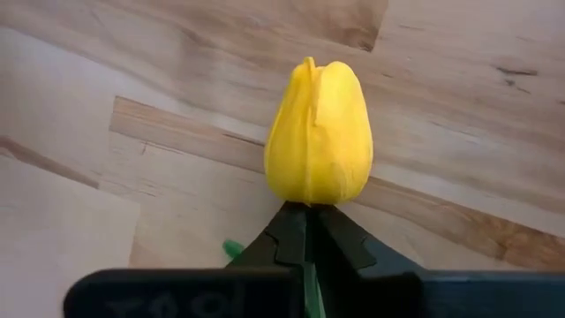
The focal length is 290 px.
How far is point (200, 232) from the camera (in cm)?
12.5
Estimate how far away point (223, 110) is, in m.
0.116
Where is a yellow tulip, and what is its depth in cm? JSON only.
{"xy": [319, 148], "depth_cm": 9.1}
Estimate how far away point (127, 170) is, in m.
0.126
